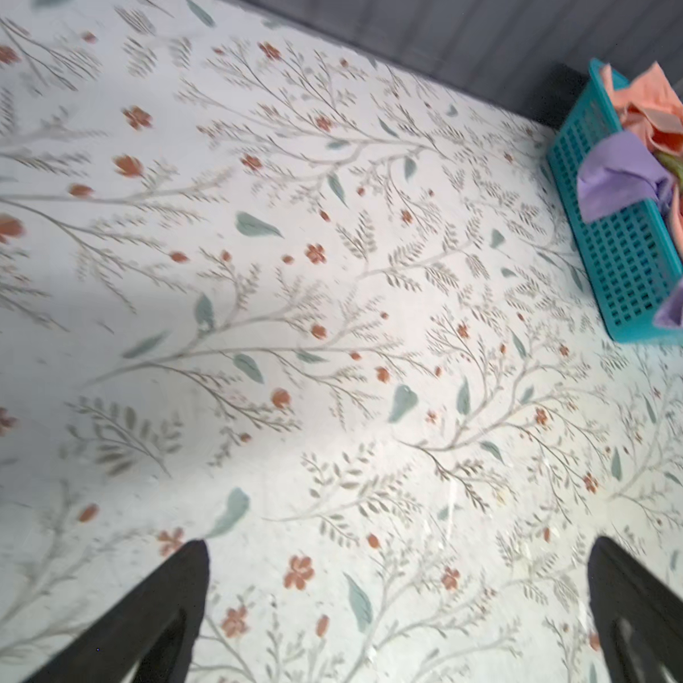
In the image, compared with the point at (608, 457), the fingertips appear lower.
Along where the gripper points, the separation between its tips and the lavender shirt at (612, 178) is 0.37m.
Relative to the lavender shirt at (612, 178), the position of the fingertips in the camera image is lower.
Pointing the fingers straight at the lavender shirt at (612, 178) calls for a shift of 0.23m to the right and 0.05m up.
